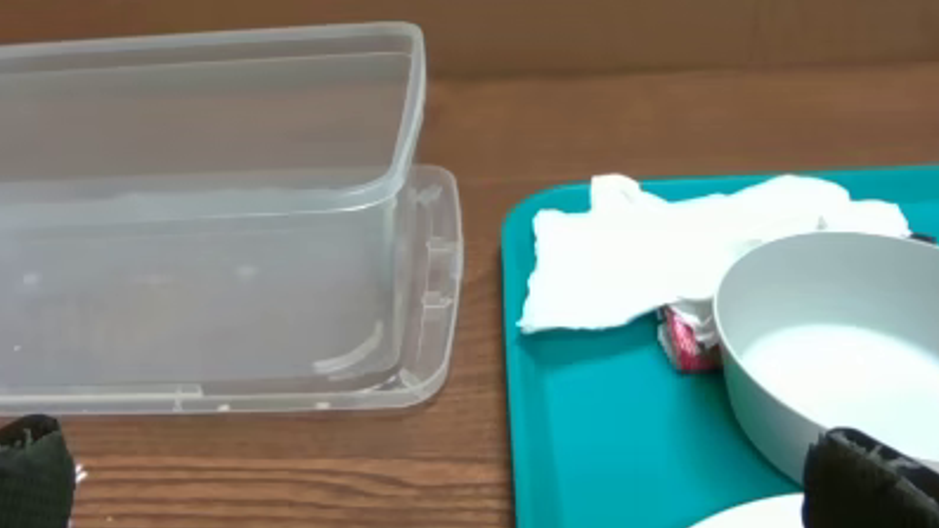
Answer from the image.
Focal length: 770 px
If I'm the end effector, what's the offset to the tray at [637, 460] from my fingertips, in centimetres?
right by 7.3 / down by 14.7 / forward by 14.3

